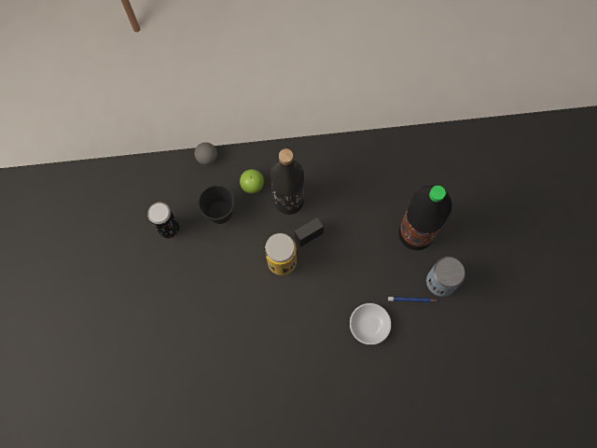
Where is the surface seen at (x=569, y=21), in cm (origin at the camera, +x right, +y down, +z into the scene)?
(107.9, -80.4, 291.8)

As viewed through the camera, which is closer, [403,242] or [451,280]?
[451,280]

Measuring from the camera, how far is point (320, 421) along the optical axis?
1.686 metres

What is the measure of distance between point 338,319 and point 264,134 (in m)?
1.209

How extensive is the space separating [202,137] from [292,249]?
1.253 metres

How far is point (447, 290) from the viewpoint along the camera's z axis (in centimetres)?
169.2

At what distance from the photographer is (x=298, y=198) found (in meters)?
1.729

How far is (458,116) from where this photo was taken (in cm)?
280.8

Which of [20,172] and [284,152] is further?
[20,172]

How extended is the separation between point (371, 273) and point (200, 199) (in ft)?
1.484

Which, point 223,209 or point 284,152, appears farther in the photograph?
point 223,209

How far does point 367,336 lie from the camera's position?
1.735 m

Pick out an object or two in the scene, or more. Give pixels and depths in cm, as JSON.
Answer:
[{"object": "ball", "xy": [205, 153], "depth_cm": 181.7}, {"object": "bottle", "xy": [424, 217], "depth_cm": 156.6}]

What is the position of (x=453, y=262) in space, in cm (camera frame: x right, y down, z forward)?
(35.5, 8.8, 167.5)

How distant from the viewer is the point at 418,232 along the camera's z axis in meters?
1.658

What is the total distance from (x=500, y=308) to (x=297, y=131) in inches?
50.34

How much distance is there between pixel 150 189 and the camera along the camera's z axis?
6.069 ft

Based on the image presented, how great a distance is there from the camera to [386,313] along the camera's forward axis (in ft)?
5.677
